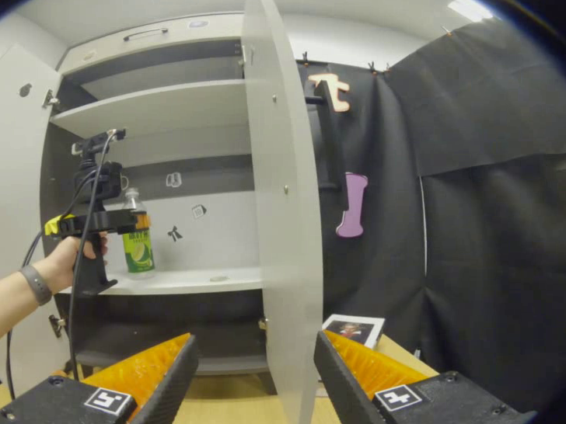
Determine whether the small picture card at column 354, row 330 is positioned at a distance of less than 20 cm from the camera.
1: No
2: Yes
1

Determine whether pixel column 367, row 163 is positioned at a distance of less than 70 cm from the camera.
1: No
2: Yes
1

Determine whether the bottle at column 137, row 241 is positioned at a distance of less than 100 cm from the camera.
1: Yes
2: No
1

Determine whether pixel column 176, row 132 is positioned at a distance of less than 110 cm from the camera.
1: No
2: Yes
2

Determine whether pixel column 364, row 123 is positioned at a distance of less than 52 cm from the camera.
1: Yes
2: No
2

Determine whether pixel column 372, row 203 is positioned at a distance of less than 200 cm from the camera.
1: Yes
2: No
1

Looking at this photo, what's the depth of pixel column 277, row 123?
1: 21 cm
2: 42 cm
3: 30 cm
1

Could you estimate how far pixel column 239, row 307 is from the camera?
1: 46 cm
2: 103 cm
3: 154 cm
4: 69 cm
4

